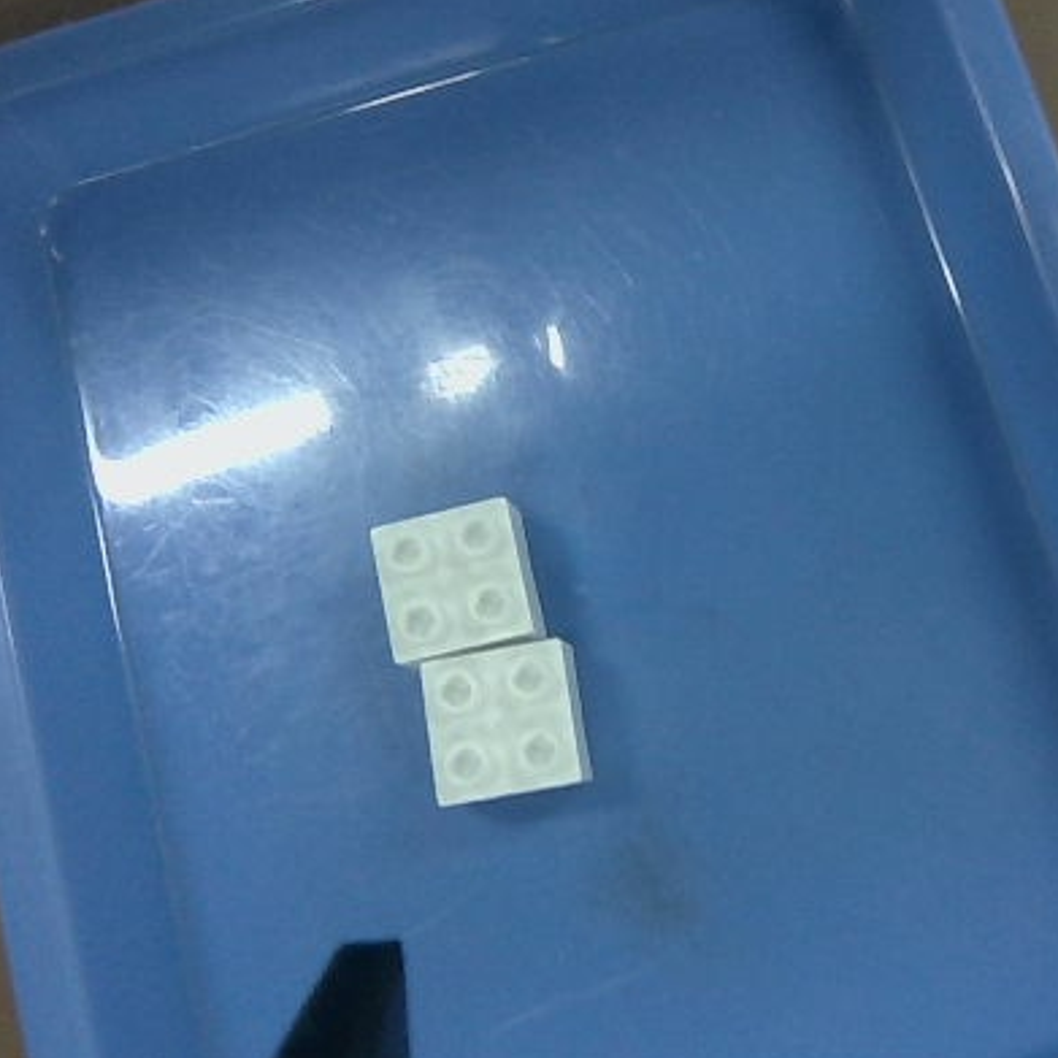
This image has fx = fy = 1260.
Tell me the width of the block at pixel (501, 707) in the real world. -> 3.3 cm
In the actual world, the tray at pixel (626, 198) is how far from the block at pixel (501, 707)? -> 13.1 cm
